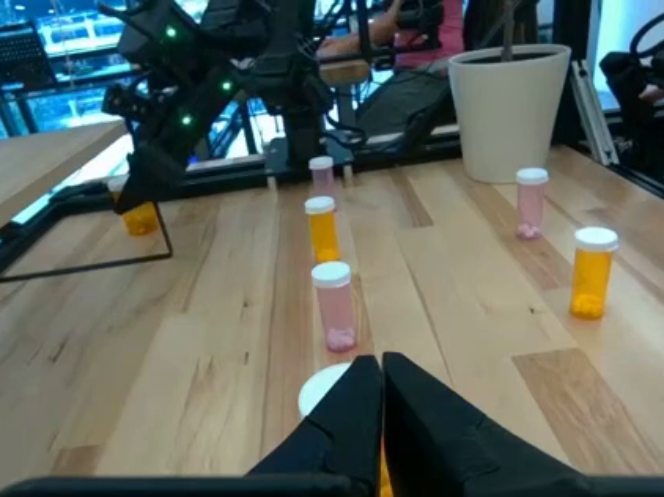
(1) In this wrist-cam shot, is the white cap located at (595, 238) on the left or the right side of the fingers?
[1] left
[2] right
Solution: [2] right
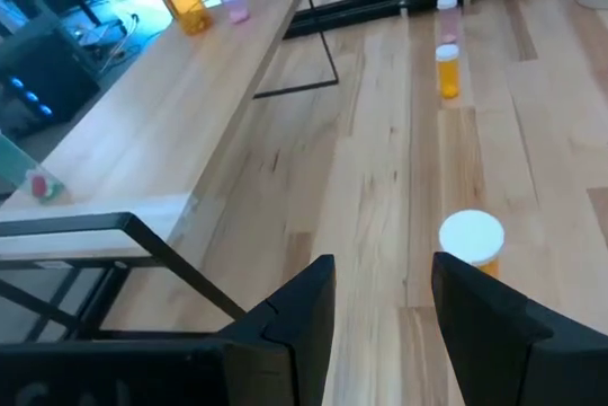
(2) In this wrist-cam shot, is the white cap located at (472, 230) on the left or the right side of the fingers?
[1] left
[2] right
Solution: [2] right
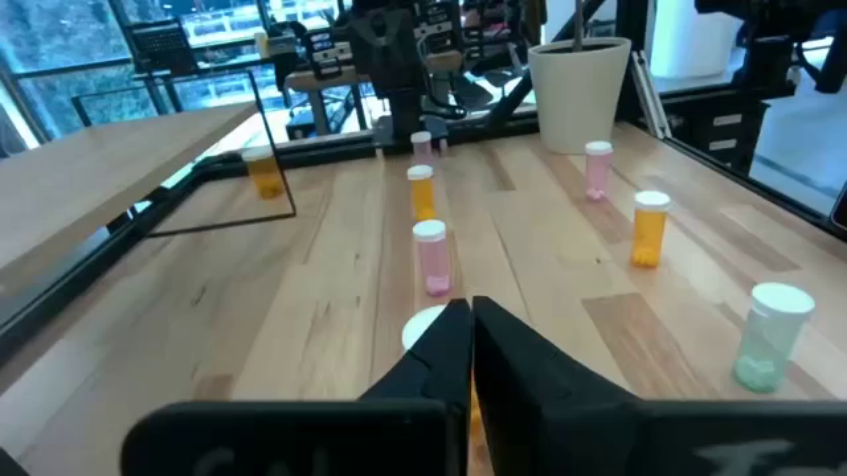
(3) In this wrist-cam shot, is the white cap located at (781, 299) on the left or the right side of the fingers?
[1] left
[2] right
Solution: [2] right
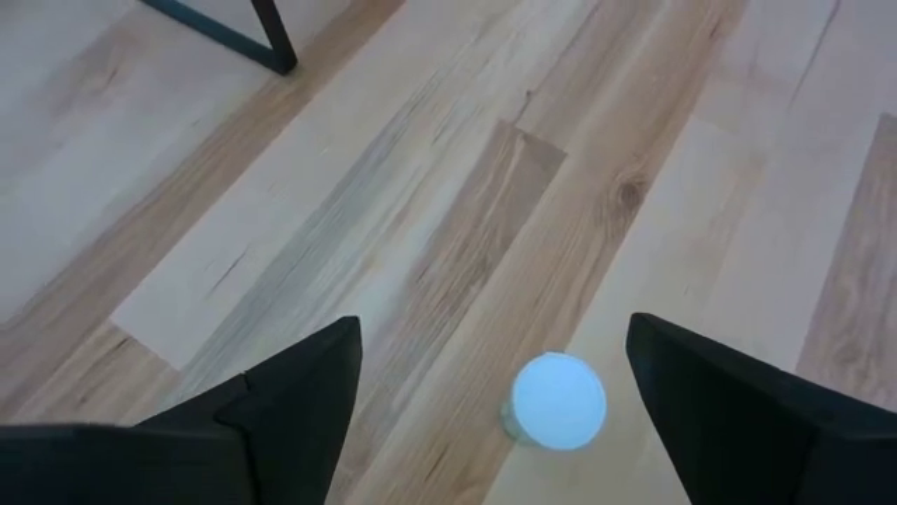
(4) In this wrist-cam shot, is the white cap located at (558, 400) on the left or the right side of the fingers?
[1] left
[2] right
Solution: [2] right
